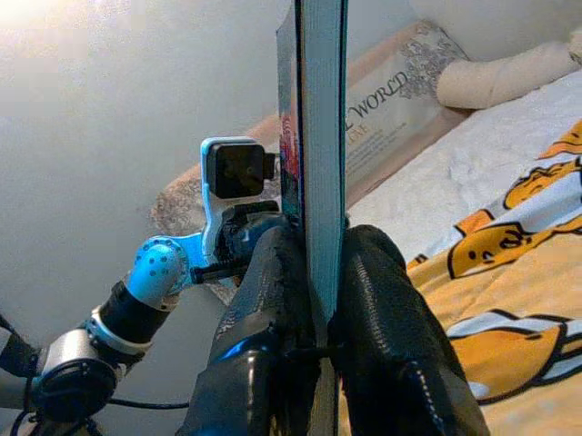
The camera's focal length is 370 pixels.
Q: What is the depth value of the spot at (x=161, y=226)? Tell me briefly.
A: The range from the camera to the spot at (x=161, y=226) is 1.408 m.
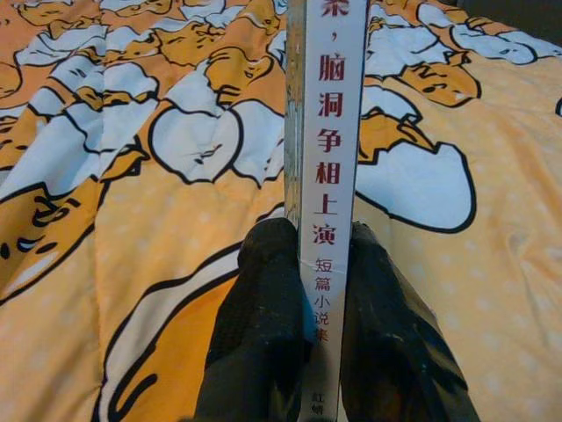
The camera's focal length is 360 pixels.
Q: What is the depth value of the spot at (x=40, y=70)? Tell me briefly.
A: The range from the camera to the spot at (x=40, y=70) is 0.552 m.
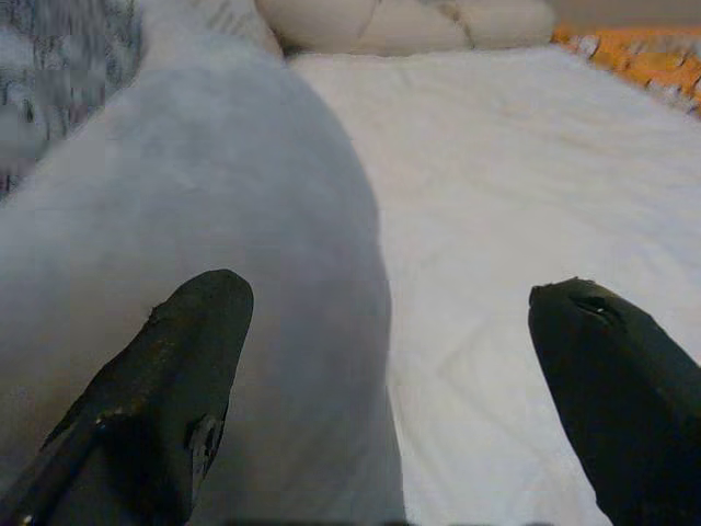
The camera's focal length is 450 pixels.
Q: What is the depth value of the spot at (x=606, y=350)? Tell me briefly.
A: The range from the camera to the spot at (x=606, y=350) is 0.074 m.
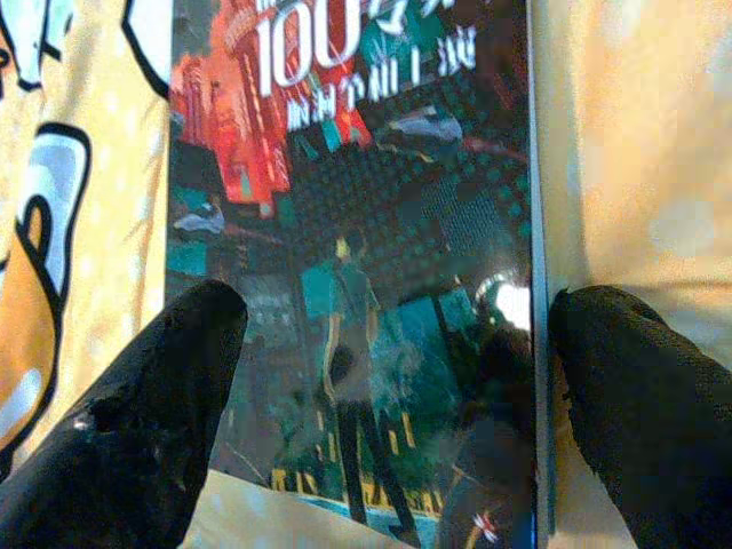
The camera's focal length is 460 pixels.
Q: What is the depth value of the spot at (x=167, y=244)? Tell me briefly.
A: The range from the camera to the spot at (x=167, y=244) is 0.177 m.
